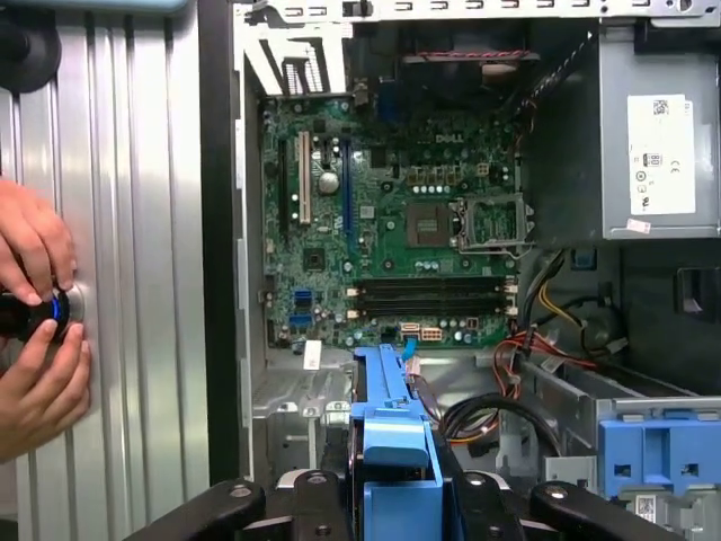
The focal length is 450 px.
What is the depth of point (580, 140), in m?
0.316
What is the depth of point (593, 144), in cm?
30.1
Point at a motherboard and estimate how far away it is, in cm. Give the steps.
Location: (397, 225)
Endpoints: (265, 223), (527, 221)
Size in pixels = √((527 − 265)² + (223 − 221)²) = 262 px
Actual size ≈ 24.6 cm
Distance from the camera = focal length × actual size ÷ size in pixels = 450 × 24.6 ÷ 262 = 42.3 cm
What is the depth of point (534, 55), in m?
0.288
